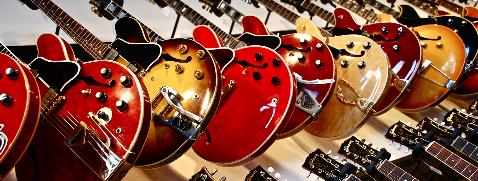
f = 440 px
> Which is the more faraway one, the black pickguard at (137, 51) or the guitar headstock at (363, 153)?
the guitar headstock
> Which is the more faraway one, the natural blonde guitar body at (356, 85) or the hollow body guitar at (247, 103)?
the natural blonde guitar body
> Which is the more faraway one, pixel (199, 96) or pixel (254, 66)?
pixel (254, 66)
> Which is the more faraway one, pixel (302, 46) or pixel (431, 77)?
pixel (431, 77)
